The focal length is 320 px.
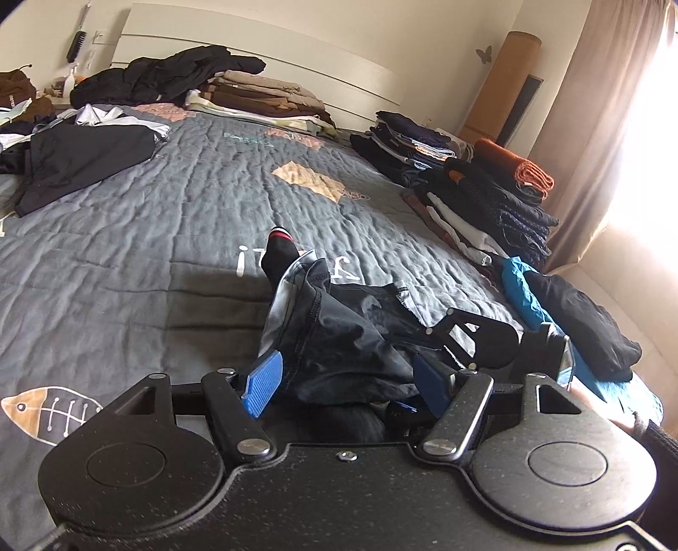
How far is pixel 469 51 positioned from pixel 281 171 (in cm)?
190.7

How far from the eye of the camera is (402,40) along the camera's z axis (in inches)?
59.76

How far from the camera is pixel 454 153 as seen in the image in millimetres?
1216

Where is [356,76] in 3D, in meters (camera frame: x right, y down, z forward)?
(0.055, -1.183, 1.572)

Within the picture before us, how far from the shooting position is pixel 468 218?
0.791 m

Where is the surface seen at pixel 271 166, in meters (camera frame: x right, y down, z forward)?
(-0.201, -0.301, 0.789)

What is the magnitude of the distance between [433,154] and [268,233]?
3.048 ft

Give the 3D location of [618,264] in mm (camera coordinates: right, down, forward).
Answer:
(1257, -70, 1064)

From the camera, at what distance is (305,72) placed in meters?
1.460

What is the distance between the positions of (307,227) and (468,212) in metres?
0.458

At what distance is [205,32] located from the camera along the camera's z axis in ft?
3.691

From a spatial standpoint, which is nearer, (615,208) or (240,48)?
(615,208)

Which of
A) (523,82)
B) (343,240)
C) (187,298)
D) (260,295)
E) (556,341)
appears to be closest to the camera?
(556,341)

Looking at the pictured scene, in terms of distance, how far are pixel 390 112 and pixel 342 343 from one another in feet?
4.238

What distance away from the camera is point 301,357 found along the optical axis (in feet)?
0.831

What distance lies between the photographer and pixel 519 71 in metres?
1.512

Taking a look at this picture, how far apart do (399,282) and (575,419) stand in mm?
449

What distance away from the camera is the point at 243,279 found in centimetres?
38.9

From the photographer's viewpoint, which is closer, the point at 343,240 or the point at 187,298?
the point at 187,298

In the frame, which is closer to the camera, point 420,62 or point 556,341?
point 556,341

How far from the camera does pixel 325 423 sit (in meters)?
0.250

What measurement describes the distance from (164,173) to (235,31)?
127.8cm

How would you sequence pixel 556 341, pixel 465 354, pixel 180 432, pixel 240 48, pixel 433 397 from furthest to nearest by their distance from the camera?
1. pixel 240 48
2. pixel 465 354
3. pixel 556 341
4. pixel 433 397
5. pixel 180 432
